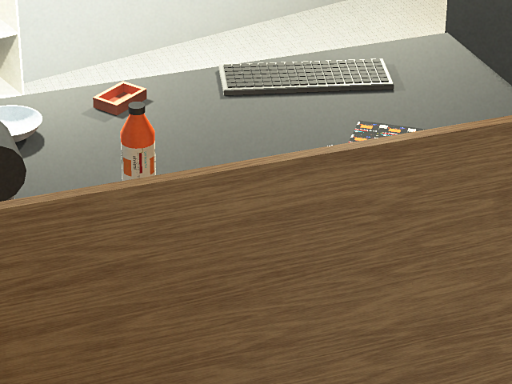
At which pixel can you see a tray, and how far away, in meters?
(119, 98), 3.104 meters

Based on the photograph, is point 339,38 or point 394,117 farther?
point 339,38

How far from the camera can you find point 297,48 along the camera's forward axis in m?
5.52

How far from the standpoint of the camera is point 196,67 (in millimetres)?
5370

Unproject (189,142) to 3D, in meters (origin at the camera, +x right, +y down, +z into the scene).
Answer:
(-0.131, -0.096, 2.939)

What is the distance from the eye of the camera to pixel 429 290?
2.35 metres

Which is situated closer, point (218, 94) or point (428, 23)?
point (218, 94)

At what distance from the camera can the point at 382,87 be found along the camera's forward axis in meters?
3.15

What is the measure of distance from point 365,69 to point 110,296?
1.22 meters

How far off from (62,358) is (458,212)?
639 mm

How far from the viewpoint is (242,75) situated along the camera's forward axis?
317.8 centimetres

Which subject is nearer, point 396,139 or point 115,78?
point 396,139

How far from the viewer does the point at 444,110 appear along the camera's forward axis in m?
3.08

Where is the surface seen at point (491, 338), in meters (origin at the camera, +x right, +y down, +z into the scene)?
(0.383, 0.238, 2.447)

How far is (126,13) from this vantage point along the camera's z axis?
17.599 ft

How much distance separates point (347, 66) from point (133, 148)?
70.4cm

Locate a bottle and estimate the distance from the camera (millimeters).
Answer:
(138, 144), 2686 millimeters

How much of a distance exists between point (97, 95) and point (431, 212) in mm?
1011

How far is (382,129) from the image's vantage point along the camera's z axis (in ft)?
9.40
